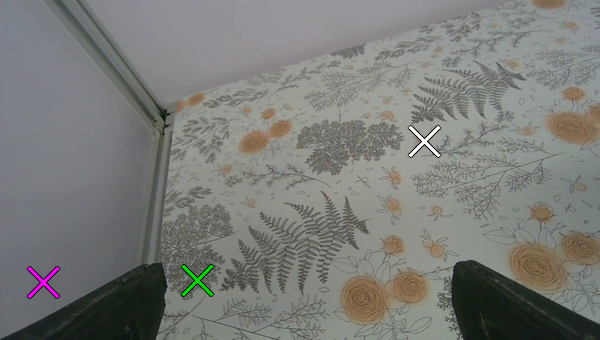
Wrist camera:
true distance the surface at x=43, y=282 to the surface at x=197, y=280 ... 132 mm
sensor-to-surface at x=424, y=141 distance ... 354 mm
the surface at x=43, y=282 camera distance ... 271 mm
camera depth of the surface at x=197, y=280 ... 308 mm
